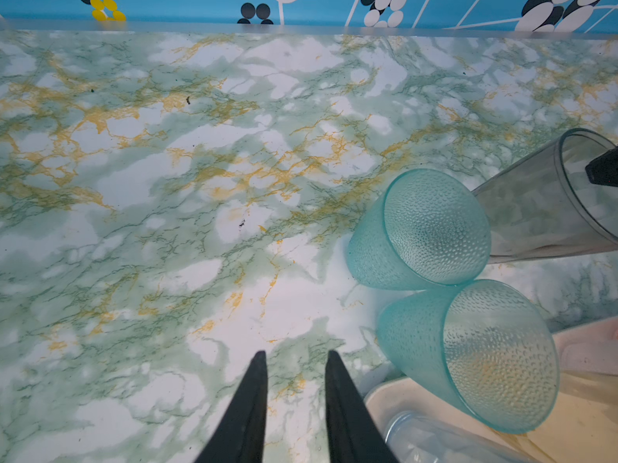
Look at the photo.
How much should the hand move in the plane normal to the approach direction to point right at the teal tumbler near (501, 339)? 5.1 inches to the right, then 2.0 inches down
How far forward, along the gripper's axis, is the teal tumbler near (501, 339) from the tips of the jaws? roughly 2.0 inches
